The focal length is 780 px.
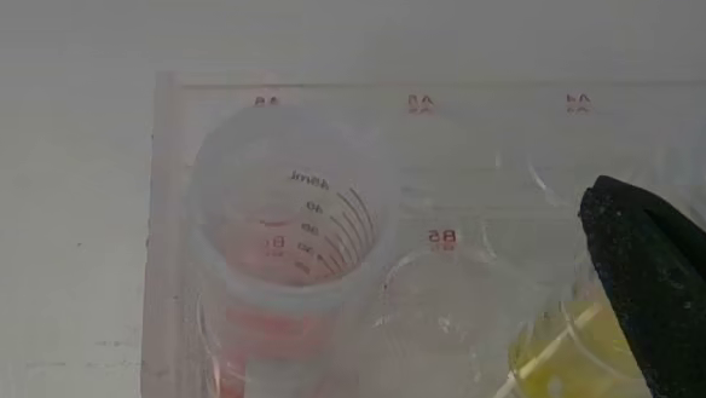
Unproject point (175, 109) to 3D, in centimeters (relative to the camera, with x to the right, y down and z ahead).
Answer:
(-6.3, -3.2, 27.0)

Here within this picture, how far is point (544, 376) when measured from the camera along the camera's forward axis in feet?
0.64

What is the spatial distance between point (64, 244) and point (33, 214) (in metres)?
0.02

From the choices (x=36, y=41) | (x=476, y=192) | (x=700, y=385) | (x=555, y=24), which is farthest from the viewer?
(x=555, y=24)

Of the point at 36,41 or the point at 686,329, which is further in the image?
the point at 36,41

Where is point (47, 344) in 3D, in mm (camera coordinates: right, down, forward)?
(-92, 44, 222)

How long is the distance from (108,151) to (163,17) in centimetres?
6.4

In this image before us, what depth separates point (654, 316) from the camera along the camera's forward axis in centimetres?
10.7

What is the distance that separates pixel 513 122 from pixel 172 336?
13.2cm

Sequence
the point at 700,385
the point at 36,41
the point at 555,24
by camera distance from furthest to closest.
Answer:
the point at 555,24, the point at 36,41, the point at 700,385

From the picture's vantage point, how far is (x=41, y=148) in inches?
10.10

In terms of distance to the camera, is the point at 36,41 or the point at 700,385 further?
the point at 36,41

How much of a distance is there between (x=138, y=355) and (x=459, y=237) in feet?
0.34

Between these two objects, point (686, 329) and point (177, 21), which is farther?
point (177, 21)

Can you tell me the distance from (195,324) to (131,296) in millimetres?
22

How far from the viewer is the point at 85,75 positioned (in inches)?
10.81

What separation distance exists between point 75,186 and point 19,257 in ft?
0.10

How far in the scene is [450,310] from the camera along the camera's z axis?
23.8 cm

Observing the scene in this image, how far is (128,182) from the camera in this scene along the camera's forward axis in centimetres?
25.5

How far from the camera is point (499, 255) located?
24.8 cm

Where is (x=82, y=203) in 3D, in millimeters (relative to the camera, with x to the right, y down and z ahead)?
(-89, 1, 248)

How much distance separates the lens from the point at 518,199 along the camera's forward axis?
256 mm

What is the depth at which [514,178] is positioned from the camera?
0.26 metres
